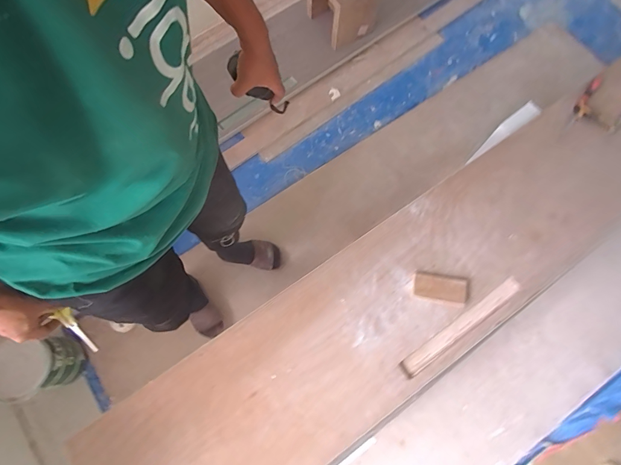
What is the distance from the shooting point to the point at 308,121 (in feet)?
4.926

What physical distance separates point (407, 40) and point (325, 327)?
1397mm

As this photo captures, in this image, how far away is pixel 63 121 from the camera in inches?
9.11

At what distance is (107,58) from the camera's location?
0.735 feet

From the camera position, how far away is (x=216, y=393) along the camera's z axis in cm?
85.9

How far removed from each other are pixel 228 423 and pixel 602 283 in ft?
4.310

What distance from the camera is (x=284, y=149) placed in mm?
1471

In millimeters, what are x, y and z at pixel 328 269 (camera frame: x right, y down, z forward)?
(52, 105, 972)

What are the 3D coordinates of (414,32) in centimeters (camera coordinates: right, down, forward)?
(49.0, -94.5, 162.1)

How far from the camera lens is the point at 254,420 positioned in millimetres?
846

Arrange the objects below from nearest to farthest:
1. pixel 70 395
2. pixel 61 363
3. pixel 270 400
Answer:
pixel 270 400 < pixel 61 363 < pixel 70 395

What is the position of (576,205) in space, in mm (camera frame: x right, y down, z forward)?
(775, -80, 1001)

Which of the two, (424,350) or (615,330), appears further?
(615,330)

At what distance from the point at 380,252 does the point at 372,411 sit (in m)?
0.408

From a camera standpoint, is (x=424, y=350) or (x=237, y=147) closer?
(x=424, y=350)

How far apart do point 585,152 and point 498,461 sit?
3.271ft

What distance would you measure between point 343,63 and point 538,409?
1.530 m

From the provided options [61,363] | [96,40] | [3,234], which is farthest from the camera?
[61,363]

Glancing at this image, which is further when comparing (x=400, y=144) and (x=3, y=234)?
(x=400, y=144)

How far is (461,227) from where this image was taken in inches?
38.94

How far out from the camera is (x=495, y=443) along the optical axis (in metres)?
1.083

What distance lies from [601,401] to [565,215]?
0.674 m

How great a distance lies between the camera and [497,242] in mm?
972
